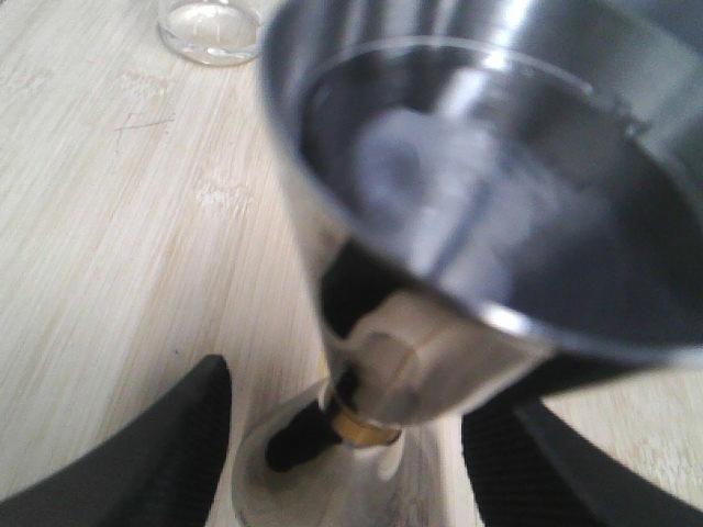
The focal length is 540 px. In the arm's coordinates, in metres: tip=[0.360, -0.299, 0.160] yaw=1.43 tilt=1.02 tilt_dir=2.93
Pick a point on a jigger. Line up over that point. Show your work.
Jigger: at (491, 176)
Where the gripper would land: (330, 442)
Gap right in the image ≈ 0.019 m
Gap up in the image ≈ 0.025 m
Image right, in the arm's axes = (cos(yaw), sin(yaw)) = (cos(1.43), sin(1.43)) = (0.140, 0.990)
Image up, in the arm's axes = (-sin(yaw), cos(yaw)) = (-0.990, 0.140)
Move = gap right × image right + gap up × image up = 0.019 × (0.140, 0.990) + 0.025 × (-0.990, 0.140) = (-0.022, 0.022) m
Goal = tip + move = (0.360, -0.299) + (-0.022, 0.022) = (0.338, -0.277) m
Distance to move = √((-0.022)² + 0.022²) = 0.031 m
Lined up to begin with (within 0.02 m)? 0.031 ≥ 0.02, so no
